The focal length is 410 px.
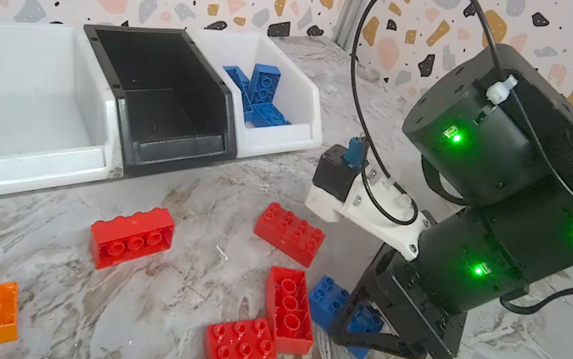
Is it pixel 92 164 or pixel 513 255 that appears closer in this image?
pixel 513 255

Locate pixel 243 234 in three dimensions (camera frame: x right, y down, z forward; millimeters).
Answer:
(-44, 51, 408)

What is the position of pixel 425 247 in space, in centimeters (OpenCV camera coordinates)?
(9.3, 4.3, 28.6)

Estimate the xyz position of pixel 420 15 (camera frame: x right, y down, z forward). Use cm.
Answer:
(25.5, -29.3, 79.4)

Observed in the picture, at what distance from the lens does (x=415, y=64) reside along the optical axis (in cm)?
82.2

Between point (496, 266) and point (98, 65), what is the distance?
0.377 metres

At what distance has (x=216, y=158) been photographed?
0.435 metres

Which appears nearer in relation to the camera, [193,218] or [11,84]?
[193,218]

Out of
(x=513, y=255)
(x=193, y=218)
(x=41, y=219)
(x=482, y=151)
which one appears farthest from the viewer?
(x=193, y=218)

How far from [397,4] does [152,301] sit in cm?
72.6

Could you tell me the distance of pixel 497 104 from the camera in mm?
216

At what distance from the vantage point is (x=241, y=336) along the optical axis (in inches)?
12.15

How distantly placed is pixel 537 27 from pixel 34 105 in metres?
0.723

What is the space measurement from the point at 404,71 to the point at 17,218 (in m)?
0.721

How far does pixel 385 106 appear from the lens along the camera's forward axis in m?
0.715

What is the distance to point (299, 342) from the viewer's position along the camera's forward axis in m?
0.320

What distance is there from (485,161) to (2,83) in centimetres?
47.2

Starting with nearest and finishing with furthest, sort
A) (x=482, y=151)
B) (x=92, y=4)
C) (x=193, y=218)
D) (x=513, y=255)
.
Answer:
(x=482, y=151), (x=513, y=255), (x=193, y=218), (x=92, y=4)

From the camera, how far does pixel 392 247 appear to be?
0.304 metres

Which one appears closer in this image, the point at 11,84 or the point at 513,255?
the point at 513,255

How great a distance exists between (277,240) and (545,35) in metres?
0.551

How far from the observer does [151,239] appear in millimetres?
353

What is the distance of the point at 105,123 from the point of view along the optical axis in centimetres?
36.9
